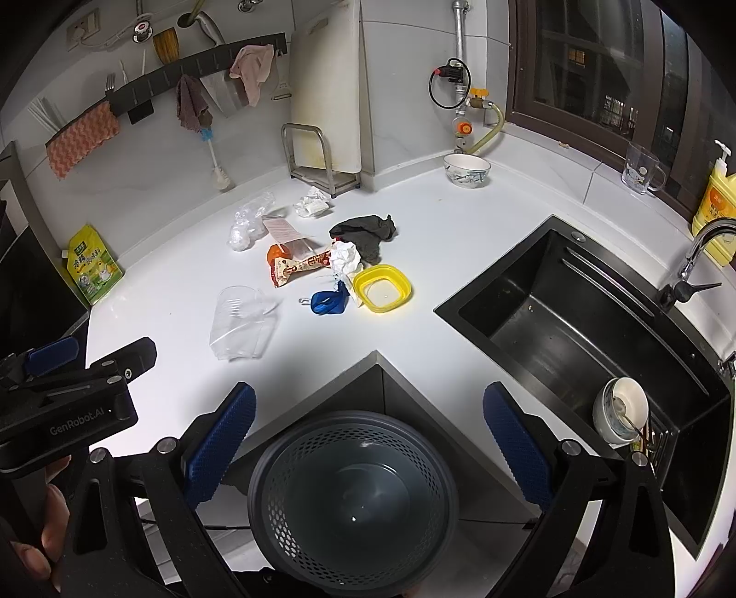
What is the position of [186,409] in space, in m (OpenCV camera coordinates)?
(-0.228, 0.119, 0.283)

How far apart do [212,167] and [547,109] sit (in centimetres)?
90.2

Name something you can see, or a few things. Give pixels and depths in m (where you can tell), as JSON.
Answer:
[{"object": "clear plastic bag", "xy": [249, 221]}, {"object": "grey perforated bin", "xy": [354, 502], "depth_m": 0.452}, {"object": "red snack wrapper", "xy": [299, 267], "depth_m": 0.411}, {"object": "black sink", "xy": [589, 322], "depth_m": 0.479}, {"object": "bowl", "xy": [467, 169], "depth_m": 0.537}, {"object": "crushed clear plastic cup", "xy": [242, 324]}]

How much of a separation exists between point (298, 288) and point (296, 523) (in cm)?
38.0

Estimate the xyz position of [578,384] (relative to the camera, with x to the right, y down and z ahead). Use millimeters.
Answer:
(423, 144, 446)

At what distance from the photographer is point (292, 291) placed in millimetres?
403

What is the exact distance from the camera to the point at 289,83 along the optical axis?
489mm

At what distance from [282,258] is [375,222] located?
0.162 metres

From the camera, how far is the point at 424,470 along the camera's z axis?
34.3 cm

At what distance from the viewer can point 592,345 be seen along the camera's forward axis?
485mm

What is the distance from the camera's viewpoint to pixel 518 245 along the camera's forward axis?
443 millimetres

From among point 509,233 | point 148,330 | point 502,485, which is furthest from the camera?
point 509,233

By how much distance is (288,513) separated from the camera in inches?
13.59

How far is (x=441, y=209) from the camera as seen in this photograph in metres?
0.530

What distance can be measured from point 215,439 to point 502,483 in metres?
0.287

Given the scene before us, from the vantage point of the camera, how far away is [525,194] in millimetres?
577

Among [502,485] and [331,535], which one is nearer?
[502,485]

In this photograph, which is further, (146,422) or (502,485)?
(146,422)
